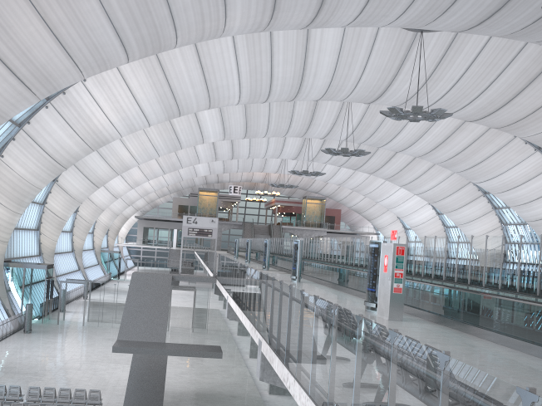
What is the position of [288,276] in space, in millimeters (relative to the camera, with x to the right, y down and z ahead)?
(911, 3794, 37673)

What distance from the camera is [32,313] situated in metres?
50.3

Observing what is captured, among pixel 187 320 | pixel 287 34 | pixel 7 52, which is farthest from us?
pixel 187 320

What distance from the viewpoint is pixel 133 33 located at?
1124 inches

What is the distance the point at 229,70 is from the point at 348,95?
30.8ft

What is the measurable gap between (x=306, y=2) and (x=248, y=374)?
1813 centimetres

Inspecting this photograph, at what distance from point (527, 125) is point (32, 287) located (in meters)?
35.5

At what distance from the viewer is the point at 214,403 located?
29285 mm

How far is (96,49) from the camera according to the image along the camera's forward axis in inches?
1125

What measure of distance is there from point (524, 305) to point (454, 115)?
41.0 metres

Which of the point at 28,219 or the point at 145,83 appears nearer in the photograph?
the point at 145,83

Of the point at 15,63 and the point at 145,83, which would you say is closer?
the point at 15,63

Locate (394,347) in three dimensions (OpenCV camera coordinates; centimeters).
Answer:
(81, 95, 486)

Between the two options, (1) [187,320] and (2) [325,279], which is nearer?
(2) [325,279]

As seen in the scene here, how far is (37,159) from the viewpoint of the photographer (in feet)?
147

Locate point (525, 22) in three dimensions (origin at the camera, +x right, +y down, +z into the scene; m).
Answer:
(10.98, -7.76, 32.58)

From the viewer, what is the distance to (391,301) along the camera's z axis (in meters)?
17.3

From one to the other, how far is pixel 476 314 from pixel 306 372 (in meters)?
8.34

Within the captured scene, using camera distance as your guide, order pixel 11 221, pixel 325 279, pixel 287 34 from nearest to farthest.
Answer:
pixel 325 279
pixel 287 34
pixel 11 221

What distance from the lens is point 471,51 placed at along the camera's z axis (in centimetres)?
4401

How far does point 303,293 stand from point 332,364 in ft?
6.30

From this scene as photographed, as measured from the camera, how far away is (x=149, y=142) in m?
63.2

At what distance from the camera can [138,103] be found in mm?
44940
